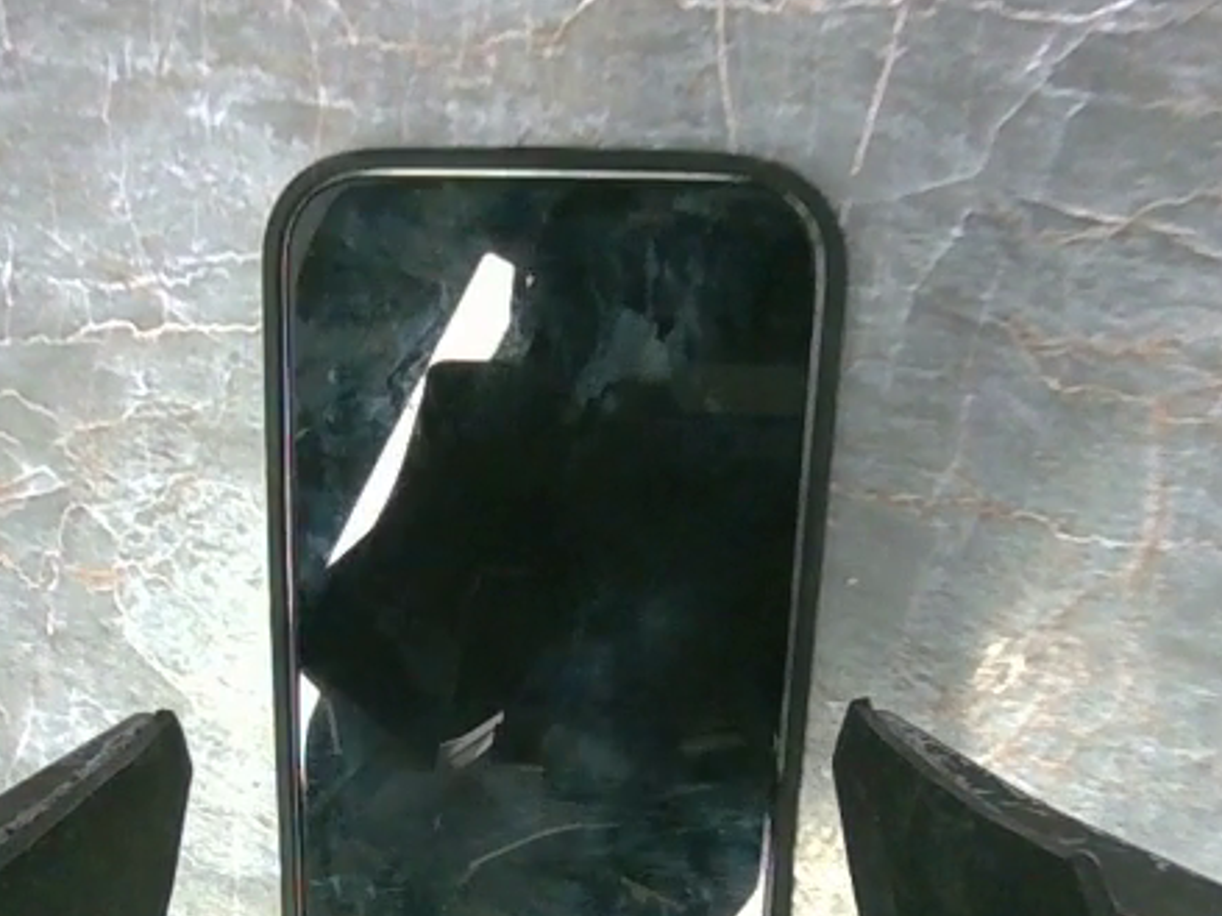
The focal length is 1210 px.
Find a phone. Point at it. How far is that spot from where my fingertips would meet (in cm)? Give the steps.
Where the fingertips would meet: pixel (514, 744), depth ≈ 14.9 cm
Phone: pixel (555, 313), depth ≈ 16.0 cm
Forward = object depth − fingertip depth = 16.0 − 14.9 = 1.1 cm
Right of the fingertips ≈ 0.5 cm
Down from the fingertips ≈ -5.6 cm
Total distance = √(forward² + right² + down²) = √(1.1² + 0.5² + (-5.6)²) = 5.7 cm
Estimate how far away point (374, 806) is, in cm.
18.0
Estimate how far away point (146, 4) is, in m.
0.166
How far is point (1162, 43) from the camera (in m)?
0.146
